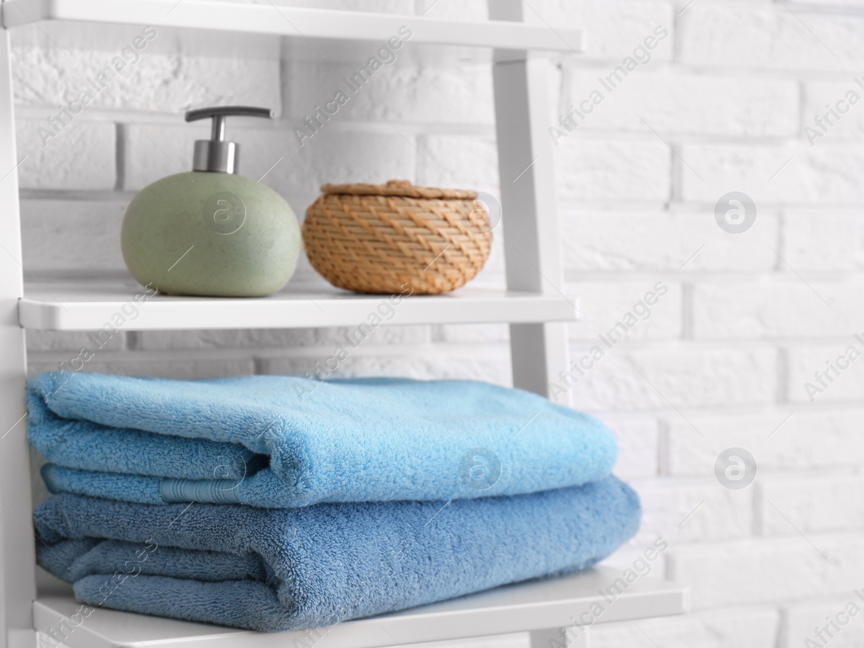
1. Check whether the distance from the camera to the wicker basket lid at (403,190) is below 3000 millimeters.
Yes
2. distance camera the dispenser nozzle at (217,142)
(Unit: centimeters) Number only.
114.1
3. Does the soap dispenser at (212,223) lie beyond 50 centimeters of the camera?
Yes
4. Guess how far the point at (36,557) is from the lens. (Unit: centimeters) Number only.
111.5
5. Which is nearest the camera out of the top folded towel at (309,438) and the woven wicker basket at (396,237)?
top folded towel
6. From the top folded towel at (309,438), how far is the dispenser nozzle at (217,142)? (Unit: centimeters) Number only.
25.4
